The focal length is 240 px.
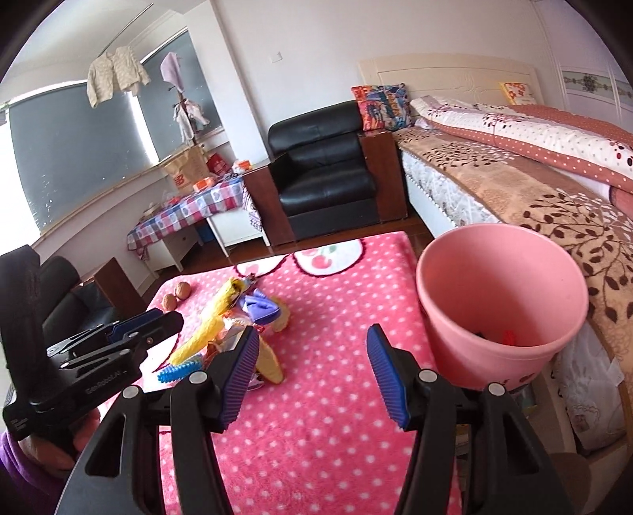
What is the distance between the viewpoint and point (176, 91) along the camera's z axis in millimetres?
1361

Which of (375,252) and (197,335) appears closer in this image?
(197,335)

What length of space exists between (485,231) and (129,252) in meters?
2.36

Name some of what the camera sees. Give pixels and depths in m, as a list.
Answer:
- pink bucket (502, 313): 0.314 m

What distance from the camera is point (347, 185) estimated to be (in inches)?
51.90

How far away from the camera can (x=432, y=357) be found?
0.20 m

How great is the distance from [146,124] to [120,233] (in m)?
1.26

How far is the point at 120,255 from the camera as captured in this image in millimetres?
1593

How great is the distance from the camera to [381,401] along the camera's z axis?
18.6 cm

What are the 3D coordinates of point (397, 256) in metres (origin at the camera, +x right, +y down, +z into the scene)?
(0.118, -0.017, 0.338)

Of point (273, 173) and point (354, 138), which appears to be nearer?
point (273, 173)

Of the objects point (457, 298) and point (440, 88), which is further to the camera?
point (440, 88)

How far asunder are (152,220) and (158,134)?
1.11m

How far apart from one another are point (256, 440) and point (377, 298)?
0.696 ft

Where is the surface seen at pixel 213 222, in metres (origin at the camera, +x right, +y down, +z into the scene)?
(-0.726, -0.333, 1.621)

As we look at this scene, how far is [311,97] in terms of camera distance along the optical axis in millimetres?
1599

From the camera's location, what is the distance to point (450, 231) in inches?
11.75

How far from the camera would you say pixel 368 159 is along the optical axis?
1.22 meters
